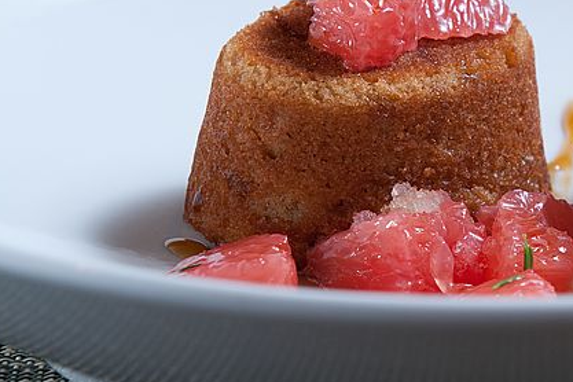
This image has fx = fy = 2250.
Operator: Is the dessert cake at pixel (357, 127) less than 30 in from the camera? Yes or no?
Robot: yes
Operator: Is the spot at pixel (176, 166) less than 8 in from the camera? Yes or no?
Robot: no
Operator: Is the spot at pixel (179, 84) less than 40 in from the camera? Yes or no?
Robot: yes
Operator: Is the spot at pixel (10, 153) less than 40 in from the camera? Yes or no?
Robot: yes
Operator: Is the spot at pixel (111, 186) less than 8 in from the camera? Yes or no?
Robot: no
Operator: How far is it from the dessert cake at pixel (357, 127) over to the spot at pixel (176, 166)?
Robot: 0.055 m
